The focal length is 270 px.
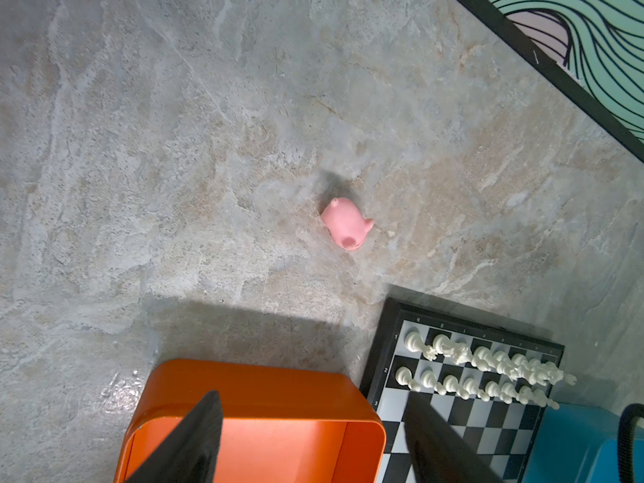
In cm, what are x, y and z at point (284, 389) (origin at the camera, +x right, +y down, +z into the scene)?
(-3.0, 10.9, 21.1)

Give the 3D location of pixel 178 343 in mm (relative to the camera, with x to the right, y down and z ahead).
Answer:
(-112, 74, 206)

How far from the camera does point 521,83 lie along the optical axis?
30.5 cm

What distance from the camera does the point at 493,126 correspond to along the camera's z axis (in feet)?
0.98

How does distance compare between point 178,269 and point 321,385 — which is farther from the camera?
point 321,385

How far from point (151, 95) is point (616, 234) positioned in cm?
58.6

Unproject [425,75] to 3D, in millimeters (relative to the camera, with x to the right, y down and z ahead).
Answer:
(96, -144, 261)

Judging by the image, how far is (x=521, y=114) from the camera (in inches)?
12.24

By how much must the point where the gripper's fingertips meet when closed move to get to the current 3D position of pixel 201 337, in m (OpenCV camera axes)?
(-0.092, 0.018, 0.119)

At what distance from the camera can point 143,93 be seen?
0.18 metres

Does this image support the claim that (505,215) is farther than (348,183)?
Yes

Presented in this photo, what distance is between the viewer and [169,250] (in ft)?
0.65

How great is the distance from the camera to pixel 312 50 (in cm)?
22.1

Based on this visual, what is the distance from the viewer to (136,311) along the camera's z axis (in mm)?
194

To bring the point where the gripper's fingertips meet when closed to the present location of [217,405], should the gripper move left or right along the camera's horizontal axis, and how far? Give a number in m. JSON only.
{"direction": "left", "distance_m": 0.030}

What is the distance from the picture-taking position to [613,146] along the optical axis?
1.236 feet

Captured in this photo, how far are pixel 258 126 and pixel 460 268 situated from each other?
24.8cm

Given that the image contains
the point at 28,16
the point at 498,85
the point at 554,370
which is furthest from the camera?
the point at 554,370

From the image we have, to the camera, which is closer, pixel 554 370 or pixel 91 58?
pixel 91 58

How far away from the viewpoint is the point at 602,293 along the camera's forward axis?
0.41 meters

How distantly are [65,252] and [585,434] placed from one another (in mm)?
572

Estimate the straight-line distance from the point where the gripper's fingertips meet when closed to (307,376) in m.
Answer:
0.16

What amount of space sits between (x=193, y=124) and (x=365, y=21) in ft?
0.54

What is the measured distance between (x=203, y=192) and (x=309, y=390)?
0.17 metres

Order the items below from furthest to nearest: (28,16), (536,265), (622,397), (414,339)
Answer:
(622,397) > (536,265) > (414,339) > (28,16)

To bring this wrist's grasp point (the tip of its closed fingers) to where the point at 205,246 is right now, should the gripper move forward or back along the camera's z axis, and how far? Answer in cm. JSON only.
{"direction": "forward", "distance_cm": 11.4}

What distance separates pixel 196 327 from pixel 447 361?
0.25 metres
